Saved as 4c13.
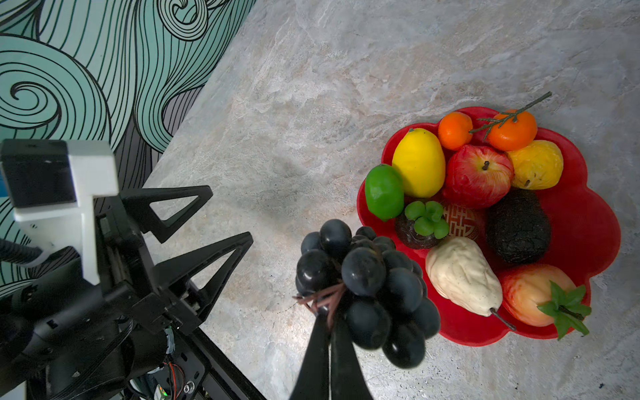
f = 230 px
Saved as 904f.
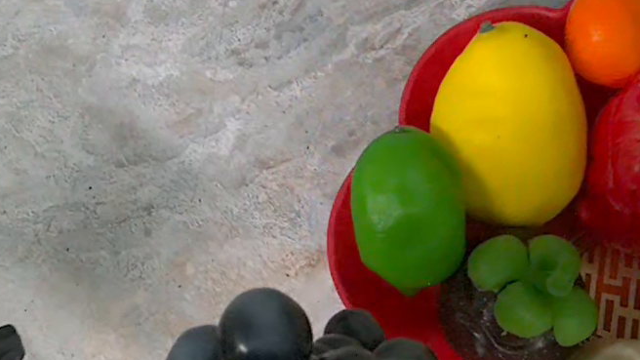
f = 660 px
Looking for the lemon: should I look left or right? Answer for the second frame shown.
Right.
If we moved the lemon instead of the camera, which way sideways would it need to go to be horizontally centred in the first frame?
Left.
